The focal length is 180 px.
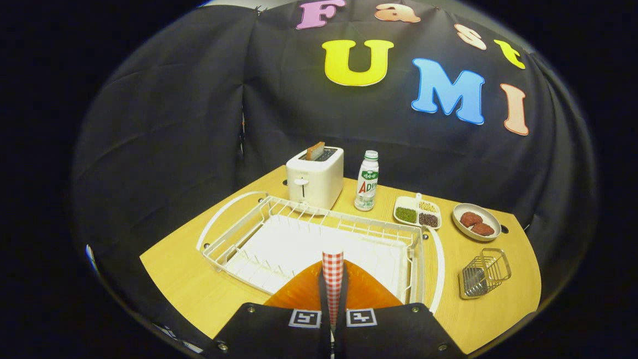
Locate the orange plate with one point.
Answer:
[304, 289]

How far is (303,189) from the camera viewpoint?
1.481ft

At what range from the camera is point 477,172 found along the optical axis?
23.08 inches

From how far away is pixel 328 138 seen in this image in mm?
804

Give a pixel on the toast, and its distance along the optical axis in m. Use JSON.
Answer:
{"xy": [315, 150], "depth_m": 0.520}

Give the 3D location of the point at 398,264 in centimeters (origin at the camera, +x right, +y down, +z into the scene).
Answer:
(16.3, 20.4, 31.1)

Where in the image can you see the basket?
(483,275)

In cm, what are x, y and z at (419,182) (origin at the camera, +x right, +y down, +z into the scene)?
(44.8, 0.8, 71.9)

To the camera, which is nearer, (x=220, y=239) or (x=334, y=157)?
(x=220, y=239)

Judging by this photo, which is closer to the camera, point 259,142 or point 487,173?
point 487,173

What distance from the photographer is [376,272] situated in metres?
0.298

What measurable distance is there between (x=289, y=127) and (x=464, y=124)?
0.814 m

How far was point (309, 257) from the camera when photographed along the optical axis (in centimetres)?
34.3

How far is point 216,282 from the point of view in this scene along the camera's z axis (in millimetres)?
266

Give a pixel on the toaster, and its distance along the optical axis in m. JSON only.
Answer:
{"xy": [314, 179], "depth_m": 0.438}

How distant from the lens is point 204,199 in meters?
0.780

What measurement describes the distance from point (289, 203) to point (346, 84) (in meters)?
0.631

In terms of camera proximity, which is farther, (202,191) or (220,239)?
(202,191)

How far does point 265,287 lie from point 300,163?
0.339 m

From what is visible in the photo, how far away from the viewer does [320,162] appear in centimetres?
46.1

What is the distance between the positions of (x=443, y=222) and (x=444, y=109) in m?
0.542
